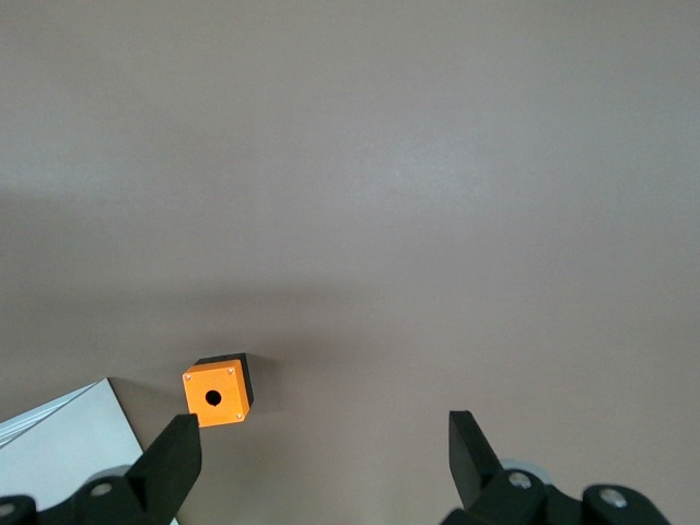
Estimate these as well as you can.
**camera to the point at (113, 67) distance pls**
22.7 in.

**camera to the cabinet at (66, 443) distance pls**
19.6 in.

**camera to the orange cube at (217, 393) distance pls**
22.7 in.

**camera to the point at (102, 383) distance pls**
24.0 in.

**camera to the point at (559, 209) distance pls**
23.6 in.

